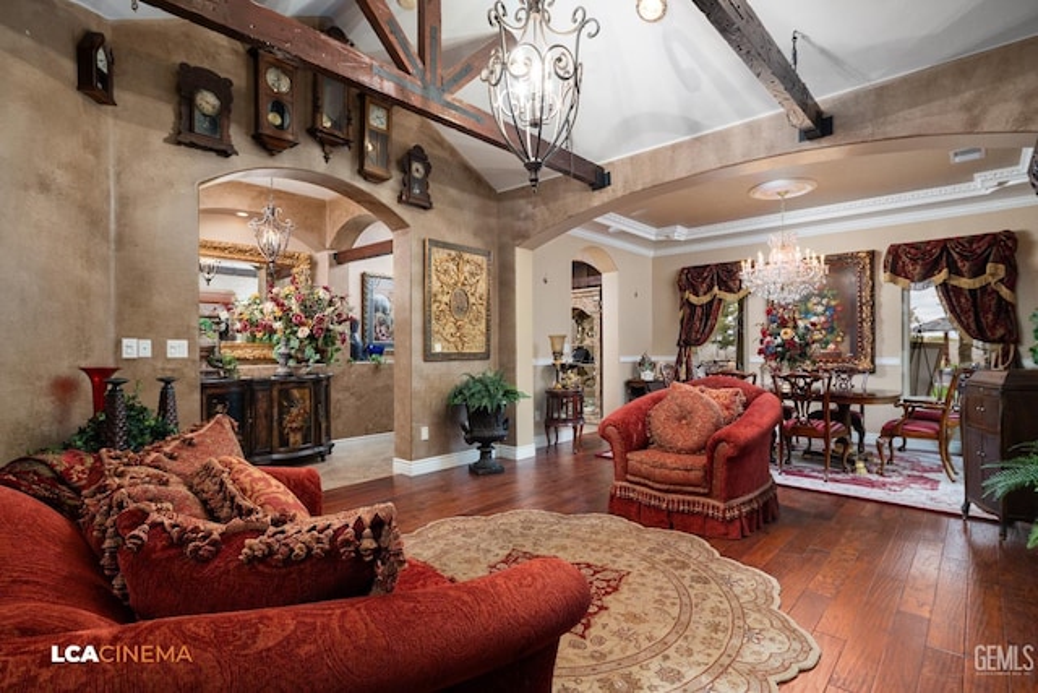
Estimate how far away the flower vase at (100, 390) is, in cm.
265.8
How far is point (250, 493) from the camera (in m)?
1.259
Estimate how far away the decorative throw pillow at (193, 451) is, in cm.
160.9
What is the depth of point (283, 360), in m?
5.012
